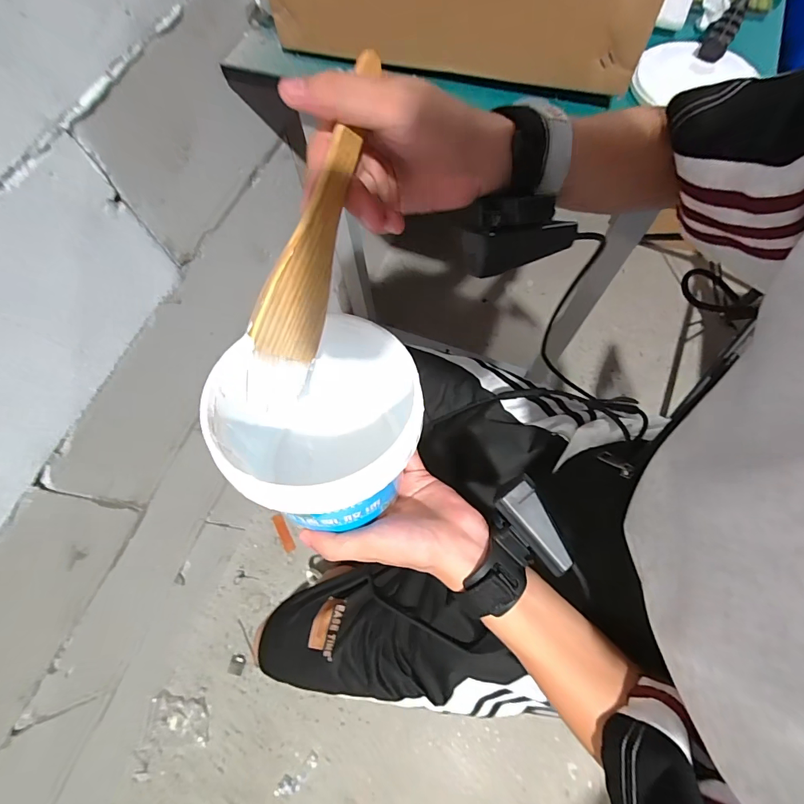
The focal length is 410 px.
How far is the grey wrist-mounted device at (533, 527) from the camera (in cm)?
30.1
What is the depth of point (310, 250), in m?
0.221
